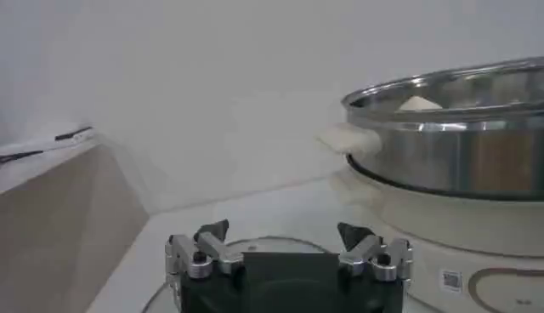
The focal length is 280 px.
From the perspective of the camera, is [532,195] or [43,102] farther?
[43,102]

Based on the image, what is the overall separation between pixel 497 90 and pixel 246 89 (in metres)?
0.432

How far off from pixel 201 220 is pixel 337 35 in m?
0.480

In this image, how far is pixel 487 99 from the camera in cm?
41.0

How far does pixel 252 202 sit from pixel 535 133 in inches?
20.22

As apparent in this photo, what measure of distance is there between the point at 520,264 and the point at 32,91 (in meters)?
0.822

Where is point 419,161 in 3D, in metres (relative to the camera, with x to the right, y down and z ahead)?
(0.131, 0.004, 0.245)

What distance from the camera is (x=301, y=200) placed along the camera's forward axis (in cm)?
59.7

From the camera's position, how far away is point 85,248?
0.716 metres

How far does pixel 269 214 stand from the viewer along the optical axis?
0.571 m

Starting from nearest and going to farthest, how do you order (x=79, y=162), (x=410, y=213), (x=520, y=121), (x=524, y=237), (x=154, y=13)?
(x=520, y=121)
(x=524, y=237)
(x=410, y=213)
(x=154, y=13)
(x=79, y=162)

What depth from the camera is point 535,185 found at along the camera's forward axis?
202mm

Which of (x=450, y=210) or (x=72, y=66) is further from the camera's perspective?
(x=72, y=66)

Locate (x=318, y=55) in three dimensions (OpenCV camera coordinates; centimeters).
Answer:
(10.1, -21.2, 58.6)

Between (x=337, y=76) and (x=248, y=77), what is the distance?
192 mm

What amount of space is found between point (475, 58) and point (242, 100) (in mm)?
509

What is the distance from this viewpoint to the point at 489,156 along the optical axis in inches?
8.21

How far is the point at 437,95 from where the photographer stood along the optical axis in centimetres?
43.0

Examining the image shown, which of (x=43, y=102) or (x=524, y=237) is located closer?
(x=524, y=237)

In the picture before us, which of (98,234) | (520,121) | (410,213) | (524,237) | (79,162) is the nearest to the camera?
(520,121)

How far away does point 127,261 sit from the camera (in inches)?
20.16

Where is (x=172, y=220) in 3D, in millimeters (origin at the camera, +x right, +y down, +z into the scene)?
(-221, 144, 631)

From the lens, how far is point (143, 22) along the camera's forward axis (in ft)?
1.818
